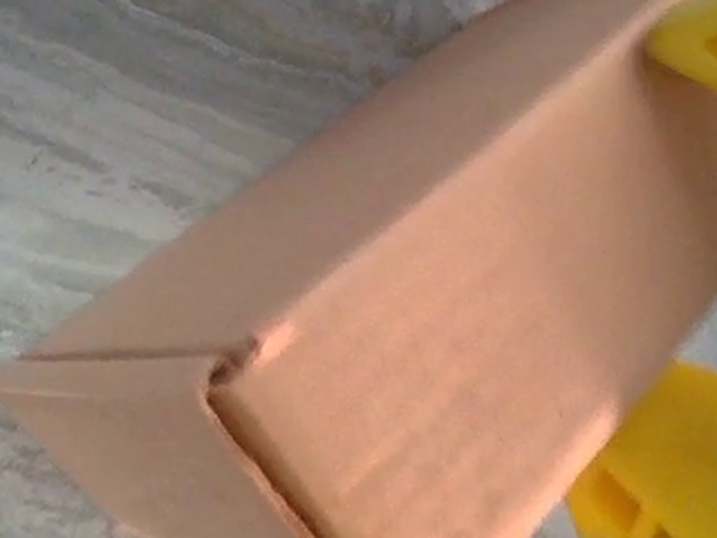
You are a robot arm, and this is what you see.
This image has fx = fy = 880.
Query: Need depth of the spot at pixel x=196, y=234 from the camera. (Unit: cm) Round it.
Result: Approx. 18 centimetres
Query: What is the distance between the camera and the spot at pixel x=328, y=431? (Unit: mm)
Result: Approx. 92 millimetres
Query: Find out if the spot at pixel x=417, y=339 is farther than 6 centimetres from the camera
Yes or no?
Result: Yes
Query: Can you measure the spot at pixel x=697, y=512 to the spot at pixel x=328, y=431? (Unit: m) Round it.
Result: Approx. 0.08 metres
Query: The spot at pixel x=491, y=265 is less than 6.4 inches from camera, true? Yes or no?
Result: Yes
